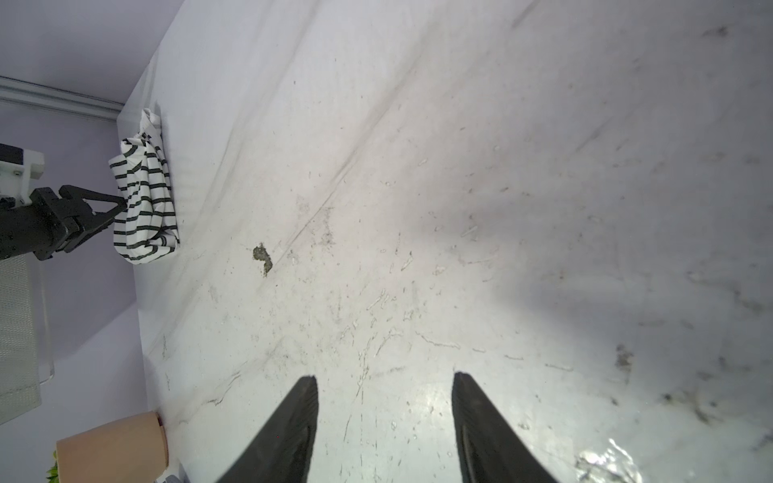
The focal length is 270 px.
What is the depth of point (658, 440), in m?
0.09
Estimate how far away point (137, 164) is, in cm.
37.4
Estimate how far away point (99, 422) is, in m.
0.53
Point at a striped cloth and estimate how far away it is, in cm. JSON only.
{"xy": [146, 238], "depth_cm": 36.5}
